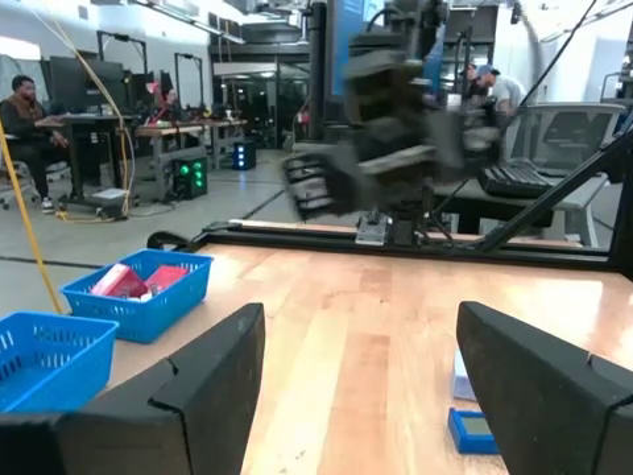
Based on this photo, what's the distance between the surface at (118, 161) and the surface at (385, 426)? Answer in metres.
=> 3.95 meters
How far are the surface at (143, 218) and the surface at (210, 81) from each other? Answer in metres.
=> 2.24 meters
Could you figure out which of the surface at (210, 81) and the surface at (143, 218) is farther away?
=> the surface at (210, 81)
